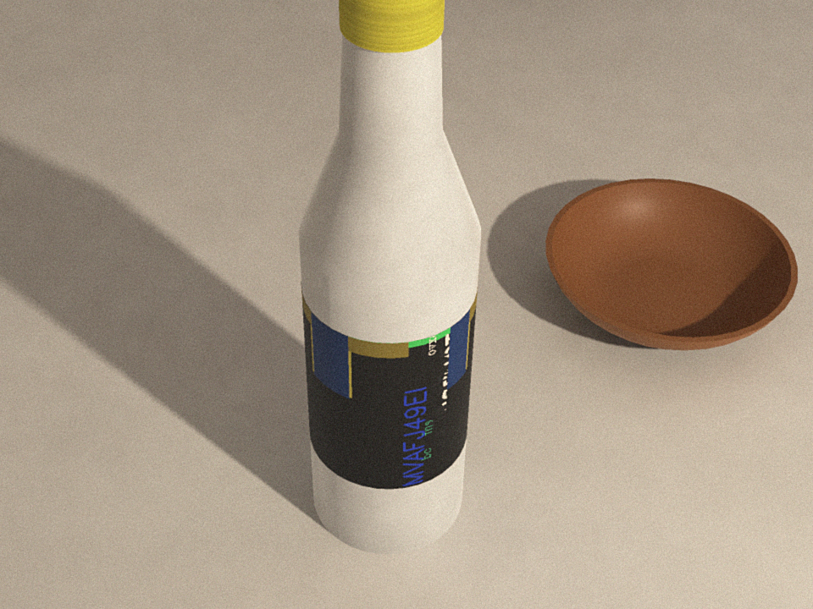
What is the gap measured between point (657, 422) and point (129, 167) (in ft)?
1.015

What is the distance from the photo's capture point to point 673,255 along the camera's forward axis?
60.9 centimetres

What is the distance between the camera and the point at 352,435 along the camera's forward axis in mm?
439

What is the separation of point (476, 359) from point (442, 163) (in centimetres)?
19.2

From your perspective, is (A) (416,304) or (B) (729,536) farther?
(B) (729,536)

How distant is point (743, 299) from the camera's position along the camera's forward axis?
58.2 cm

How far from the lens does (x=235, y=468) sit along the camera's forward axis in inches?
20.20

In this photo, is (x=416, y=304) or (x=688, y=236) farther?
(x=688, y=236)

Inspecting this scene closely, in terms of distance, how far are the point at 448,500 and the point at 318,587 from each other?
0.059 metres

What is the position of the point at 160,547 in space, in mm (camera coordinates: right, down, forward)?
(-95, 94, 484)

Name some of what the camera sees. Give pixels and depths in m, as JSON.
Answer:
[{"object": "bowl", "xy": [671, 263], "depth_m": 0.605}]

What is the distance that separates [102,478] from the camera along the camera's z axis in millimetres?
508

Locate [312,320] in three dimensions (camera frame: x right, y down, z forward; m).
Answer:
(-0.031, 0.005, 0.416)

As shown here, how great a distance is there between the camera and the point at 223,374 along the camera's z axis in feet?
1.810

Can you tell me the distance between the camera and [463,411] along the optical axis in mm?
453

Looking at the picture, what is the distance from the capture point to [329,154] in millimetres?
389

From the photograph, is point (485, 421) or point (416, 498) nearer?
point (416, 498)

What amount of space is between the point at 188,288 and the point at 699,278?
244 mm
